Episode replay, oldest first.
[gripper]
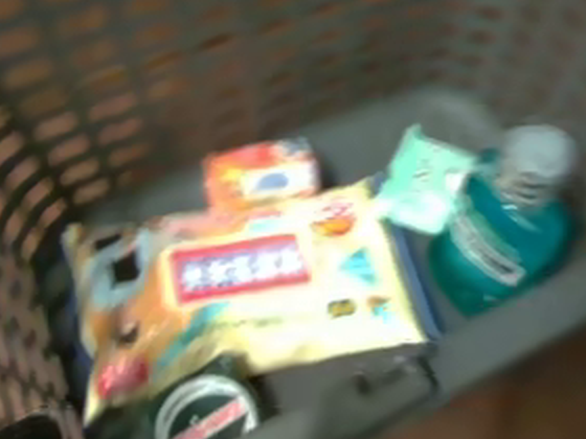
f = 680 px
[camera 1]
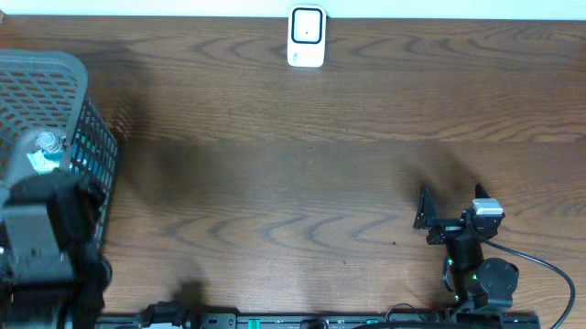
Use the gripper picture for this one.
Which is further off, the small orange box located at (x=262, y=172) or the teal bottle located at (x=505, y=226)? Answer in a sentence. The small orange box is further away.
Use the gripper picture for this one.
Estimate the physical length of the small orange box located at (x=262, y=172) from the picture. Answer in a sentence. I'd say 7.6cm.
